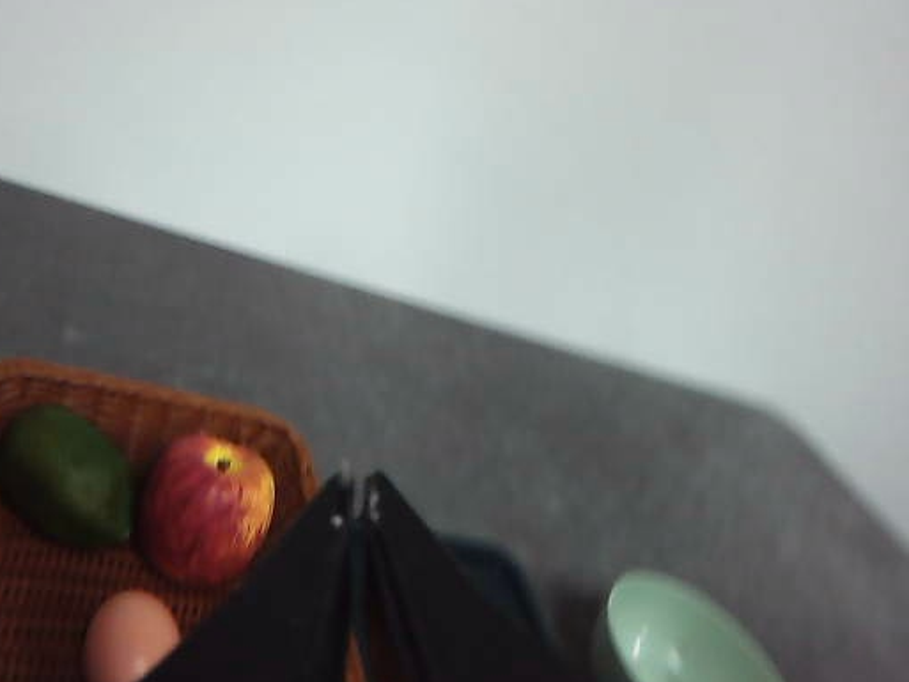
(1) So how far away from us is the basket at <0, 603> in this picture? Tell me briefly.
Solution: Around 38.4 cm.
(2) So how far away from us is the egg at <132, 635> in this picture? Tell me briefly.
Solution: Around 35.7 cm.
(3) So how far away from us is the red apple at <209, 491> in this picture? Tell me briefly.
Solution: Around 40.8 cm.
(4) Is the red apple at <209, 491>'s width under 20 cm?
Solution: Yes
